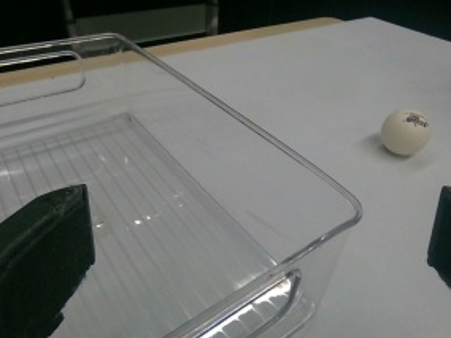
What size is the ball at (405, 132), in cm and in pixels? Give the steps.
Physical size: about 4.0 cm
Opposite edges: (405, 110), (405, 156)
Size in the image = 156 - 110 = 46 px
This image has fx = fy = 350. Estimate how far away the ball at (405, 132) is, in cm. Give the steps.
Distance = focal length * physical size / size in the image = 350 * 4.0 / 46 = 30.4 cm
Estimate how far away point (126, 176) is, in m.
0.270
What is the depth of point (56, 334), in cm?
17.4
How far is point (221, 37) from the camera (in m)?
0.579
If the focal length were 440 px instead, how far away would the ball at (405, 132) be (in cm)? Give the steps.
Distance = focal length * physical size / size in the image = 440 * 4.0 / 46 = 38.3 cm
